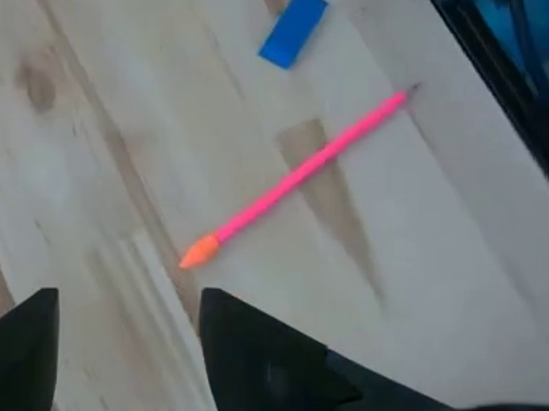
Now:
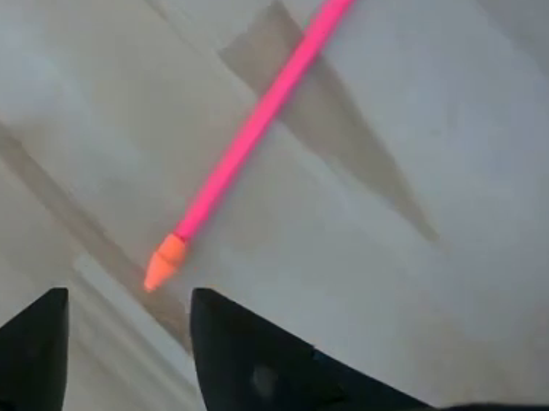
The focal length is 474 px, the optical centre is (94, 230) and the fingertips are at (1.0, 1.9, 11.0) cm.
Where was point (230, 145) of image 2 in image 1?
[264, 193]
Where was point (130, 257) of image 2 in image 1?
[174, 243]
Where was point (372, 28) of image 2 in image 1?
[371, 155]
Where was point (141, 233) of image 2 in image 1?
[187, 231]
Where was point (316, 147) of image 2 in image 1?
[318, 215]
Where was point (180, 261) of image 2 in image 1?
[211, 256]
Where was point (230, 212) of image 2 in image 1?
[252, 236]
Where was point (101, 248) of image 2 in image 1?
[155, 231]
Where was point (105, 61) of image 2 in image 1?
[198, 114]
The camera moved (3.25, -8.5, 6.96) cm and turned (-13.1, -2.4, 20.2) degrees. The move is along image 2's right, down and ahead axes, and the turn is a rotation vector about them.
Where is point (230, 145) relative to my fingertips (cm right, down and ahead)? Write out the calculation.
In image 1: (264, 193)
Lens distortion: small
With the camera's turn undone = (264, 193) rotated by (13.1, 2.4, -20.2) degrees = (252, 15)
Shift in y = 15 − 145 = -130 px
Pixels from centre = 15 − 230 = -215 px
Depth = (focal length × move down − pixels from centre × move ahead) / shift = (474 × (-8.5) − (-215) × 6.96) / (-130) = (-4029 − (-1496.4)) / (-130) = -2532.6 / (-130) = 19.5 cm
Right of the camera = (x − centre x) × depth / focal length = (230 − 94) × 19.5 / 474 = 5.6 cm
Down from the camera = (y − centre y) × depth / focal length = (145 − 230) × 19.5 / 474 = -3.5 cm
Offset = (right, down, depth) − fingertips = (5.6, -3.5, 19.5) − (1.0, 1.9, 11.0) = (4.6, -5.4, 8.5) cm
Is that point where the fingertips would close? no
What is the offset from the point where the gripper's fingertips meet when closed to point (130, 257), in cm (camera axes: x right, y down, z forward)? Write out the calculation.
In image 1: (174, 243)
Lens distortion: small
With the camera's turn undone = (174, 243) rotated by (13.1, 2.4, -20.2) degrees = (177, 102)
Shift in y = 102 − 257 = -155 px
Pixels from centre = 102 − 230 = -128 px
Depth = (focal length × move down − pixels from centre × move ahead) / shift = (474 × (-8.5) − (-128) × 6.96) / (-155) = (-4029 − (-890.88)) / (-155) = -3138.12 / (-155) = 20.2 cm
Right of the camera = (x − centre x) × depth / focal length = (130 − 94) × 20.2 / 474 = 1.5 cm
Down from the camera = (y − centre y) × depth / focal length = (257 − 230) × 20.2 / 474 = 1.2 cm
Offset = (right, down, depth) − fingertips = (1.5, 1.2, 20.2) − (1.0, 1.9, 11.0) = (0.5, -0.7, 9.2) cm
Is that point where the fingertips would close? no
